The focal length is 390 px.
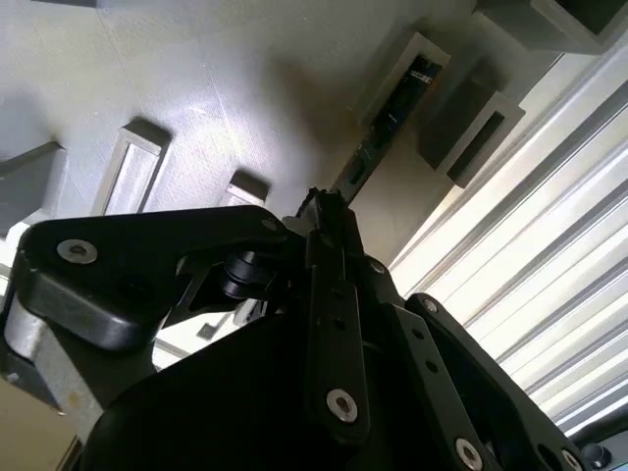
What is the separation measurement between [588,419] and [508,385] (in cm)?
25.1

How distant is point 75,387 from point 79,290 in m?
0.01

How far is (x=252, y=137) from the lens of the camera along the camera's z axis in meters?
0.17

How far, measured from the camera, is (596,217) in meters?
0.19

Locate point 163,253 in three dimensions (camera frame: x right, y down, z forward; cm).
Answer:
(-3.1, 0.4, 8.0)

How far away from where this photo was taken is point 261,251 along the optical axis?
0.334 ft

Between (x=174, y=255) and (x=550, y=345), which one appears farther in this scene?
(x=550, y=345)

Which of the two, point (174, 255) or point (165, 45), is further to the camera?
point (165, 45)

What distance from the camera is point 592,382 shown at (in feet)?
0.83

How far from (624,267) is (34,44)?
11.65 inches

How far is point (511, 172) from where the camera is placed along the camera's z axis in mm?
181

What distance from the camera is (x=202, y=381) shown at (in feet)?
0.22

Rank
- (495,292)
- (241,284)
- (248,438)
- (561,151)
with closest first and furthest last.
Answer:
1. (248,438)
2. (241,284)
3. (561,151)
4. (495,292)

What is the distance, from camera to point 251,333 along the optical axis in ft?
0.27

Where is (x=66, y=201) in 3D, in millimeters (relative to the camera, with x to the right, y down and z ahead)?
(-113, -15, 177)

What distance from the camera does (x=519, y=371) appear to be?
0.809 ft

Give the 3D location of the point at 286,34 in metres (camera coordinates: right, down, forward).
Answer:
(-0.010, -0.076, 0.146)

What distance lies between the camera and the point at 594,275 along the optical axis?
21.1cm

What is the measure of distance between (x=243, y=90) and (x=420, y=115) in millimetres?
73

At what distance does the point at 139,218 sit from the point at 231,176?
0.09 meters

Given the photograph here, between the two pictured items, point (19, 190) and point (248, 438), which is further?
point (19, 190)

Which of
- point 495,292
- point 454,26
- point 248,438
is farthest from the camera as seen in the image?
point 495,292

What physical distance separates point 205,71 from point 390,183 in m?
0.09
